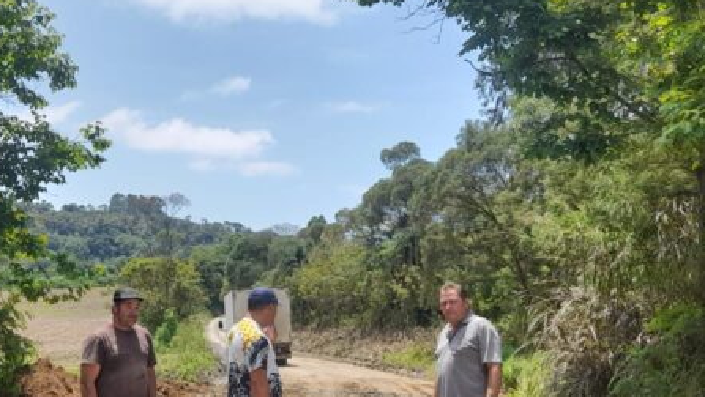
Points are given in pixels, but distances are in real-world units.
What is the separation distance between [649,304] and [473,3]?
12.2 feet

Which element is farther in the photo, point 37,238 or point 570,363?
point 37,238

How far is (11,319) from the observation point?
925cm

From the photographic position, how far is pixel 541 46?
23.6 feet

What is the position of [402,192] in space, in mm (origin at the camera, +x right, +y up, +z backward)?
(2575, 219, -37915)

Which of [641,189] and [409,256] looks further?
[409,256]

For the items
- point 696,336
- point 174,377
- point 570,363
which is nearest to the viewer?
point 696,336

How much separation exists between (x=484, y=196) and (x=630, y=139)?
48.6 ft

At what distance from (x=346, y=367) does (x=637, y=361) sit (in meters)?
17.2

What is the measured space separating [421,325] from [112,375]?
26280 mm

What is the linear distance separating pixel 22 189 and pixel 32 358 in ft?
8.95

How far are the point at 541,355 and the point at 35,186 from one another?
24.2 feet

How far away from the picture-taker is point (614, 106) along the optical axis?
7977 millimetres

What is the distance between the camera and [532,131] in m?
8.30

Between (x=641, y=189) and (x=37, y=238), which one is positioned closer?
(x=641, y=189)

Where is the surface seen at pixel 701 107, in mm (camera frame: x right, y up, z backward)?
(2530, 643, -5544)

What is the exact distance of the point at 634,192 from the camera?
7717mm

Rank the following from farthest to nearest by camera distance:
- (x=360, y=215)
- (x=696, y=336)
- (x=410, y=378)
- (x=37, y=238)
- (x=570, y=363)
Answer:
(x=360, y=215)
(x=410, y=378)
(x=37, y=238)
(x=570, y=363)
(x=696, y=336)

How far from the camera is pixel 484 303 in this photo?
20.1m

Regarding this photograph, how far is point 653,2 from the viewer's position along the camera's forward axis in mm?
7681

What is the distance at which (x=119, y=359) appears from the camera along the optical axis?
4.69m

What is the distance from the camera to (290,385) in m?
15.7

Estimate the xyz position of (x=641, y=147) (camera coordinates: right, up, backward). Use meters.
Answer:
(2.99, 0.51, -7.80)
